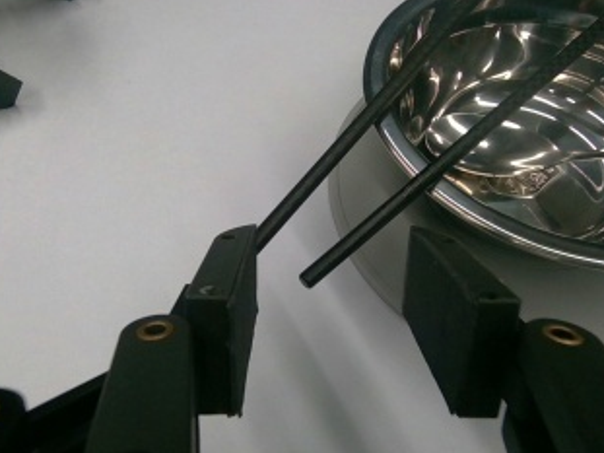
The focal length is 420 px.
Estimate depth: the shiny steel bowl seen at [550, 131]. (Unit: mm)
It's about 181 mm away.
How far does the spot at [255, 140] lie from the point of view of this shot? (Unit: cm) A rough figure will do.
About 20 cm from the camera.
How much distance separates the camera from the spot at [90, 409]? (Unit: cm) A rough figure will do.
Looks like 6 cm.
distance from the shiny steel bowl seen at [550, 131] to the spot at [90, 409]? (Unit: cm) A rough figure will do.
approx 19 cm
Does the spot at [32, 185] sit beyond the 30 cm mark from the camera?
No
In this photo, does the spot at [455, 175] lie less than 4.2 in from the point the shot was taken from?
No
